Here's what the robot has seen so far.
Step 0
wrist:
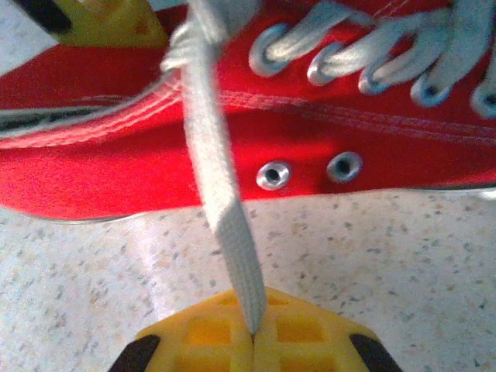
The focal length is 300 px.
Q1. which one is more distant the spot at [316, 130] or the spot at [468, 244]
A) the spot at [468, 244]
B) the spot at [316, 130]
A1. A)

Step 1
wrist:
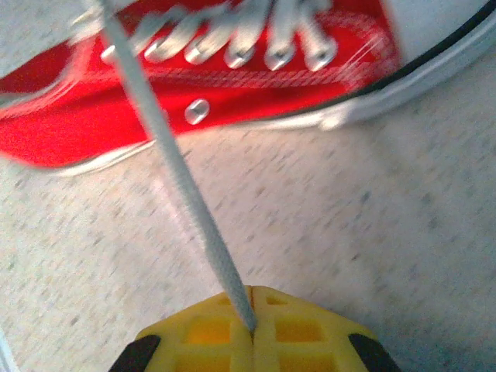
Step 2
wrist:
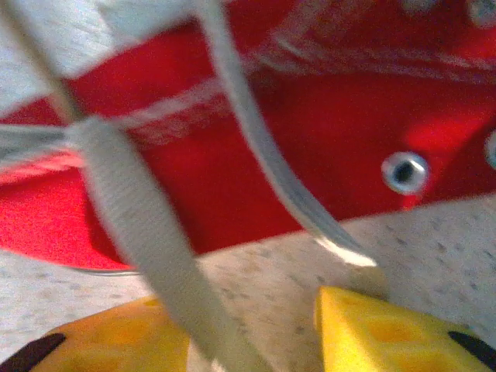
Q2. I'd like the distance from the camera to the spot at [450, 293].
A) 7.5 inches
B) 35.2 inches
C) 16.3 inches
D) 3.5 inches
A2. D)

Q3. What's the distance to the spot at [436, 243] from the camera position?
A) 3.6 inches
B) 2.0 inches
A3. A)

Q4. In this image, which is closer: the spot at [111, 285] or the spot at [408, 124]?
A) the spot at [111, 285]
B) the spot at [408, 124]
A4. B)

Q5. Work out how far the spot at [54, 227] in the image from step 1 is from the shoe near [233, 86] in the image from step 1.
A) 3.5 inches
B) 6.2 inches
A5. B)

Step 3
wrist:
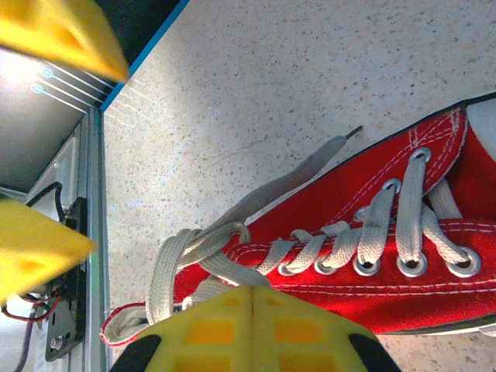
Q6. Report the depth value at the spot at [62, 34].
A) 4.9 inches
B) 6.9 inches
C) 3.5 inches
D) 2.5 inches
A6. C)

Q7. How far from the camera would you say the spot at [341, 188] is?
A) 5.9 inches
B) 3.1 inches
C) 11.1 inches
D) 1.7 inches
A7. A)

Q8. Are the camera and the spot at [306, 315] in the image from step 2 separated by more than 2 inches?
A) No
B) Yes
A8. B)

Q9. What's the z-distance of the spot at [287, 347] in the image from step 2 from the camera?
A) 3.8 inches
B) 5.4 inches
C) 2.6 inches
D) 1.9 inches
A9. A)

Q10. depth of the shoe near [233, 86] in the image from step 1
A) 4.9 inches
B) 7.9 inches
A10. A)

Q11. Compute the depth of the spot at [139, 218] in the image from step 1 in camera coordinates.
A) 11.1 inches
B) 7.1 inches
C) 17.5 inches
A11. B)

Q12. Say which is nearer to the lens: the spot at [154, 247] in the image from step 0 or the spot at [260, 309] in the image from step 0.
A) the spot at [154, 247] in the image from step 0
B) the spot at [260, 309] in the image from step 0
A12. B)

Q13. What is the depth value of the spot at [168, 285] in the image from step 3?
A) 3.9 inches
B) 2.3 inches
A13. A)

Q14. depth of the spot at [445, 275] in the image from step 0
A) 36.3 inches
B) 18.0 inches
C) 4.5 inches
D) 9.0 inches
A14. C)

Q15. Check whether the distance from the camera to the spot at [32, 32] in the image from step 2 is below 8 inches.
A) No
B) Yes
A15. B)

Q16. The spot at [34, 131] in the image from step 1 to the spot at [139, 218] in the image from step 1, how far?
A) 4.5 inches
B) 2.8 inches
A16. B)

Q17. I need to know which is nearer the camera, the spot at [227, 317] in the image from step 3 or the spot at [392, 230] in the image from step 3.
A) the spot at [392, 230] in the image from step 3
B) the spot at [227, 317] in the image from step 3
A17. B)

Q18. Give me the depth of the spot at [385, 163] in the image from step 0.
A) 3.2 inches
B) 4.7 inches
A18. A)

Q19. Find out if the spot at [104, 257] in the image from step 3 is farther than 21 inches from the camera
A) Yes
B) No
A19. B)

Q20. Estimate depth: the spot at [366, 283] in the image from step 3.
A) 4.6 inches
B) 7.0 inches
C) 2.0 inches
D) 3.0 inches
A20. A)

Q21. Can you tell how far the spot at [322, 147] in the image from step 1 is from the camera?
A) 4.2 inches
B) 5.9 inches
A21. B)

